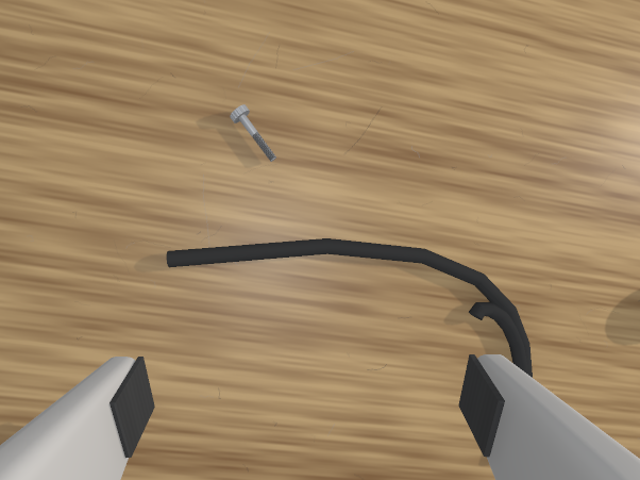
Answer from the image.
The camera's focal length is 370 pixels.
how do i move the hand so it points straight at the spot at [63, 73], left/right and up/down
Answer in millimetres.
The move is 86 mm to the left and 70 mm up.
how do i move the hand so it points straight at the bolt, left/right and up/down
Answer in millimetres.
The move is 20 mm to the left and 52 mm up.
how do i move the hand so it points straight at the spot at [630, 195], left/right and up/down
Answer in millimetres.
The move is 142 mm to the right and 23 mm up.
how do i move the hand so it points straight at the spot at [425, 151], left/right and up/down
Answer in millimetres.
The move is 49 mm to the right and 42 mm up.
How much does the wrist need to advance for the fingertips to be even with the bolt in millimetres?
Around 71 mm to go.
